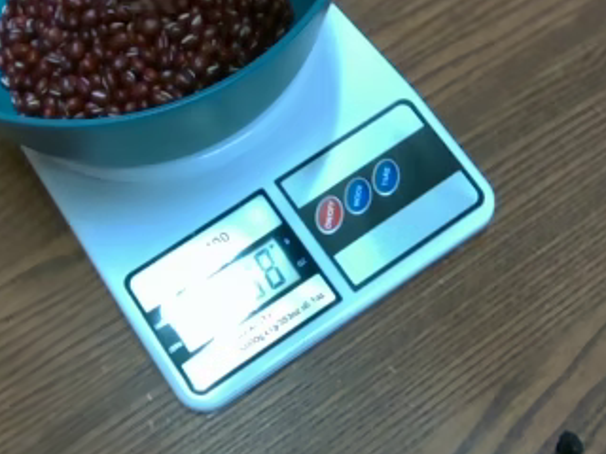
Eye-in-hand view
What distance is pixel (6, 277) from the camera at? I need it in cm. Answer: 26.0
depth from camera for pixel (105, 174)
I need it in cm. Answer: 25.4
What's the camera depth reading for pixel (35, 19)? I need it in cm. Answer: 25.2
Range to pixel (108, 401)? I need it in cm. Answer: 24.1
